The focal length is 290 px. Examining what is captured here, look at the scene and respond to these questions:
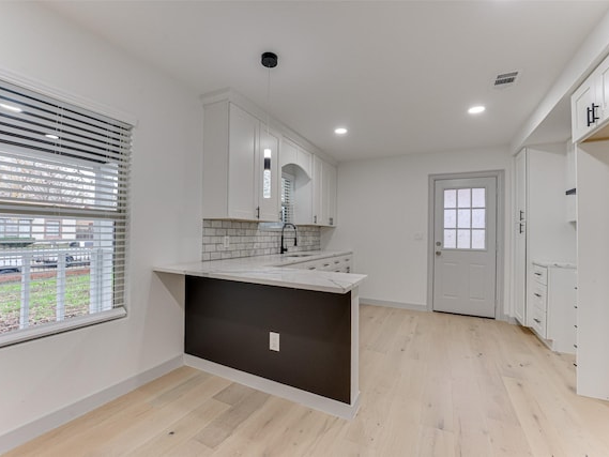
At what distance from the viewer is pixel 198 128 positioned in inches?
106

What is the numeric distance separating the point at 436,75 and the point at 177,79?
214 cm

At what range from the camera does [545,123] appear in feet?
9.30

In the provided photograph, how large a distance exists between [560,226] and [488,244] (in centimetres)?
90

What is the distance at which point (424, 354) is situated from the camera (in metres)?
2.89

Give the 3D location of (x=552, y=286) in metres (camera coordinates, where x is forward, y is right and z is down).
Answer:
(3.06, 2.57, 0.60)

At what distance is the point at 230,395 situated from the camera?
6.92ft

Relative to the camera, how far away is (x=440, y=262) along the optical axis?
4.49 m

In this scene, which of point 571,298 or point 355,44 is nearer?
point 355,44

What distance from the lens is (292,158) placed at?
145 inches

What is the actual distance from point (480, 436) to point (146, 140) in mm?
3001

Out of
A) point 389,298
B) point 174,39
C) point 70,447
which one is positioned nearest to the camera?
point 70,447

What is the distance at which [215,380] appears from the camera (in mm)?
2311

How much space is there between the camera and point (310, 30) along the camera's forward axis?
1.83 meters

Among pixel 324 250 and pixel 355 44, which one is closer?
pixel 355 44

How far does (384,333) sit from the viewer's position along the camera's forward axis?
3.49m

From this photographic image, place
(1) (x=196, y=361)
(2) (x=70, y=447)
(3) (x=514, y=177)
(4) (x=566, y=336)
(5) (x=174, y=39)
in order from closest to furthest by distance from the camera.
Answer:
(2) (x=70, y=447) → (5) (x=174, y=39) → (1) (x=196, y=361) → (4) (x=566, y=336) → (3) (x=514, y=177)

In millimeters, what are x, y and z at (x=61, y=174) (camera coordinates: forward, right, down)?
(1770, -1509, -332)

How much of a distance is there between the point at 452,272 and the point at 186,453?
408 centimetres

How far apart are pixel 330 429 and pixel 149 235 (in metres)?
1.86

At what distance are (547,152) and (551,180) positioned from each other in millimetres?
329

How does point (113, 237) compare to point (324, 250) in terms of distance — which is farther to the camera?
point (324, 250)

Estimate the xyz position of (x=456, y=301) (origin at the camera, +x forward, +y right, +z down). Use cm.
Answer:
(437, 226, 108)
